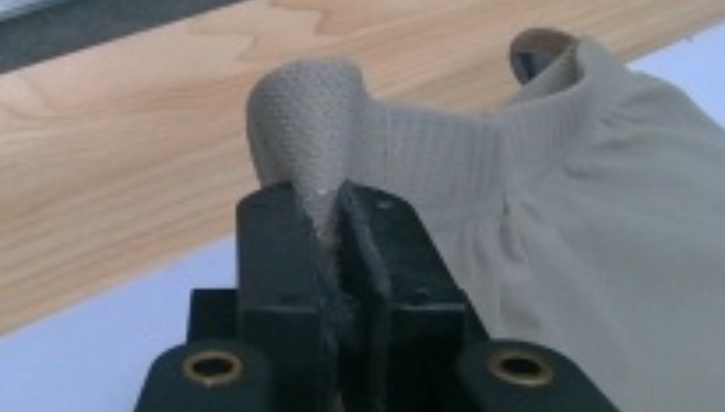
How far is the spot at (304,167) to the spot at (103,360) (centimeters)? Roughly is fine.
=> 12 cm
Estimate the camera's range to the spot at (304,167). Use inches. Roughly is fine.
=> Around 5 in.
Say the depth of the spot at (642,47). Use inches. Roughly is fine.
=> It's roughly 15 in from the lens.
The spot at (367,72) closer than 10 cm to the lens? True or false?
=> false
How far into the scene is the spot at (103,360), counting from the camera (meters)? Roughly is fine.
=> The depth is 0.21 m.
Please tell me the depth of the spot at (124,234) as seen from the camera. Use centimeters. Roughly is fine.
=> Looks like 25 cm.
